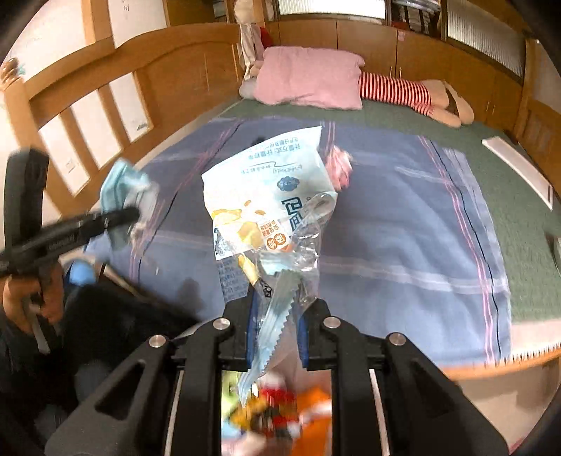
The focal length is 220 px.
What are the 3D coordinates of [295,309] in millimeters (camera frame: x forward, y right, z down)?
(88, 8, 35)

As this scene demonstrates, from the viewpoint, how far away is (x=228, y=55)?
81.4 cm

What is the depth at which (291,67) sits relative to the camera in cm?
80.9

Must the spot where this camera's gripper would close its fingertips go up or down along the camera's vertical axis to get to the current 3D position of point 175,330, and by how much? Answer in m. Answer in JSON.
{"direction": "down", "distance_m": 0.112}

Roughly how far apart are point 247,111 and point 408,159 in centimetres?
66.8

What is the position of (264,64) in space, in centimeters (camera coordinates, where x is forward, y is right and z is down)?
(81.0, -6.0, -77.4)

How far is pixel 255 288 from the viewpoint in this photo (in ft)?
0.32

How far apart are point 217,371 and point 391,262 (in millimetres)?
314

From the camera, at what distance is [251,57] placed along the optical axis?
93.5 centimetres

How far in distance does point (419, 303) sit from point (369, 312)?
83 mm

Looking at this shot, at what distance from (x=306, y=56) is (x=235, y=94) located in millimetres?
426

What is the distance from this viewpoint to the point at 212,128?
2.345 ft

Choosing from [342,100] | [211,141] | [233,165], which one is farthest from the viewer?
[342,100]

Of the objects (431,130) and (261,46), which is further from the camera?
(261,46)

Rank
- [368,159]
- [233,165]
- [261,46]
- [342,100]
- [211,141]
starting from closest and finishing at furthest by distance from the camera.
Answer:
1. [233,165]
2. [368,159]
3. [211,141]
4. [342,100]
5. [261,46]

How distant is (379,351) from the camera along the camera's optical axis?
0.06 metres

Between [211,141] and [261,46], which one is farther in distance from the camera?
[261,46]

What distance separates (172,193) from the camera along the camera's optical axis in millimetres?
468

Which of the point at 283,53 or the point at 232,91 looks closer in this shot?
the point at 283,53

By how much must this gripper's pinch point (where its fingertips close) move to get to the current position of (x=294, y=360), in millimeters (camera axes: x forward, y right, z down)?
(95, 19, 123)

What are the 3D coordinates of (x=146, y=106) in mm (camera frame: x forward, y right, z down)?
(535, -437, -404)

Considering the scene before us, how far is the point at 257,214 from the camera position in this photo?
11.2 cm

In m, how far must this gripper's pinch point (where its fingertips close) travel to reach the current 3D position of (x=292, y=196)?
0.06

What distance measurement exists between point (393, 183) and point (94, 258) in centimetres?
70.8

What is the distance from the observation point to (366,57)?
0.95m

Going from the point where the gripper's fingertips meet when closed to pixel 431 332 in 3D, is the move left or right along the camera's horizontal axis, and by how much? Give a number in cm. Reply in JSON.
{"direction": "right", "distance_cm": 21.4}

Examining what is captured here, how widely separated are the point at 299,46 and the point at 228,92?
65.9 cm
